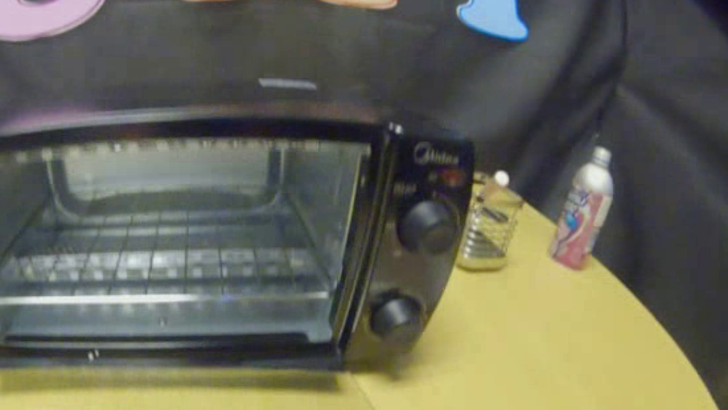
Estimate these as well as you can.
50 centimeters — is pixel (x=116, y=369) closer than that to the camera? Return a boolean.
true
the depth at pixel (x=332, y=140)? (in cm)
21.5
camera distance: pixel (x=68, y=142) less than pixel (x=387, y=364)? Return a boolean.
true
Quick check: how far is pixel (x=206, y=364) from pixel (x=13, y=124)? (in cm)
20.3
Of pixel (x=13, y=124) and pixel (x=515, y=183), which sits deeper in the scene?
pixel (x=515, y=183)
